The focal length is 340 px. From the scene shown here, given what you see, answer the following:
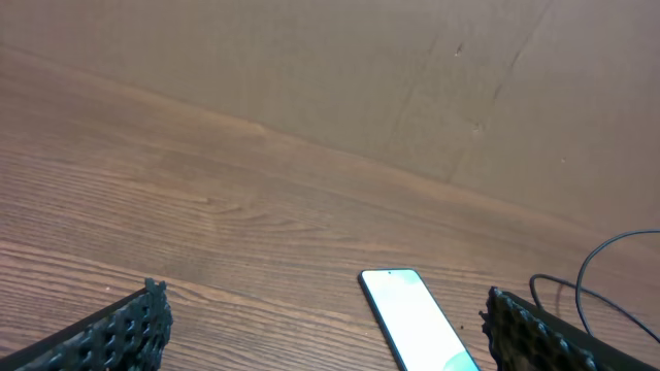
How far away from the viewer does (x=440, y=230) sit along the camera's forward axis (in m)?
0.499

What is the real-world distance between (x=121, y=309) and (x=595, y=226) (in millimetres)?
901

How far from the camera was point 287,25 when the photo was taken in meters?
0.528

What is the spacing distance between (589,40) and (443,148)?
0.284m

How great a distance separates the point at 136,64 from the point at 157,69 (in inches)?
1.31

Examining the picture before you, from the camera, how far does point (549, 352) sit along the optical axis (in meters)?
0.069

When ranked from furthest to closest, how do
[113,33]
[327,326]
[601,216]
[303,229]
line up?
[601,216] > [113,33] > [303,229] > [327,326]

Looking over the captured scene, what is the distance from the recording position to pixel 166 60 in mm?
549

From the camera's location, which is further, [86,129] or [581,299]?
[581,299]

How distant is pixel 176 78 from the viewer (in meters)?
0.563

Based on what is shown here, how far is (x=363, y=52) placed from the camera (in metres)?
0.549

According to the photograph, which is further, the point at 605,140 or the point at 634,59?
the point at 605,140

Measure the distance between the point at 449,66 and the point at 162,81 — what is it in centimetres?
48.6

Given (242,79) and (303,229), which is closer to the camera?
(303,229)

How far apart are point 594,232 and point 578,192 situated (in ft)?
0.316

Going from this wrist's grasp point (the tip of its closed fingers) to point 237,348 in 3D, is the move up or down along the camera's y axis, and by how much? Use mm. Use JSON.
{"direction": "down", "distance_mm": 89}

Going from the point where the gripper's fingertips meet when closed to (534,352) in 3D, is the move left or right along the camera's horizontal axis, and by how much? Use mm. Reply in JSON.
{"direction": "right", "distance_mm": 46}

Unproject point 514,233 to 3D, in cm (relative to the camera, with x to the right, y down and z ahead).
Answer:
(31.2, 8.0, 56.8)

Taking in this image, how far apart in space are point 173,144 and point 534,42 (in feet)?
1.923

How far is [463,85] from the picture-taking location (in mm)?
577

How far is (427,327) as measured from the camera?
31.8 cm

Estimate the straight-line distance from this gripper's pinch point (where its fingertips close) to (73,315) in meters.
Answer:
0.236

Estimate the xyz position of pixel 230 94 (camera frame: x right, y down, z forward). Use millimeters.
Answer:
(-173, -159, 577)

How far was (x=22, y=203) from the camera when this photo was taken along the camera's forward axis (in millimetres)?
300

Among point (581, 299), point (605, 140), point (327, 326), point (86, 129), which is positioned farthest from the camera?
point (605, 140)

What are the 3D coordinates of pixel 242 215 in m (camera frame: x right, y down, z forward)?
(-0.100, 0.033, 0.382)

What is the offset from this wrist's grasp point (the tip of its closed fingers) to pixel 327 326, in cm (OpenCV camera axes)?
(-0.2, 8.9, 19.9)
